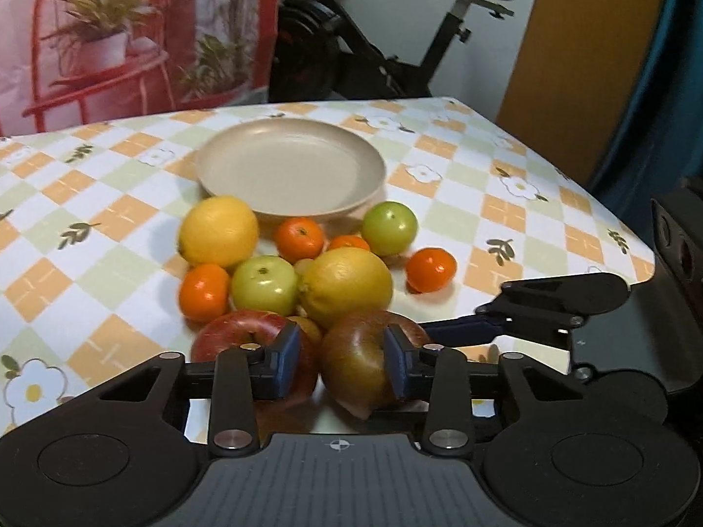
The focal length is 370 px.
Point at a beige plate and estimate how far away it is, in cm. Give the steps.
Position in the image: (289, 166)
Edges: (196, 167), (384, 167)
Span in the image = 384 - 196 = 188 px
Actual span ≈ 19.7 cm
Depth = focal length · actual span / span in the image = 370 · 19.7 / 188 = 38.8 cm
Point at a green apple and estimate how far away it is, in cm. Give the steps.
Position in the image: (264, 284)
Edges: (232, 279), (297, 288)
Span in the image = √((297 - 232)² + (288 - 279)²) = 66 px
Actual span ≈ 4.3 cm
Depth = focal length · actual span / span in the image = 370 · 4.3 / 66 = 24.1 cm
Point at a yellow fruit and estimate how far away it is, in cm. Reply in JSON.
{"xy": [218, 233], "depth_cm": 24.5}
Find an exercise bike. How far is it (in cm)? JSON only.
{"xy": [311, 67], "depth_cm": 134.4}
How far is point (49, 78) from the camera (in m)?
0.57
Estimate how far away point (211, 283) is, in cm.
23.2
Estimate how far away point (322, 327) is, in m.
0.23
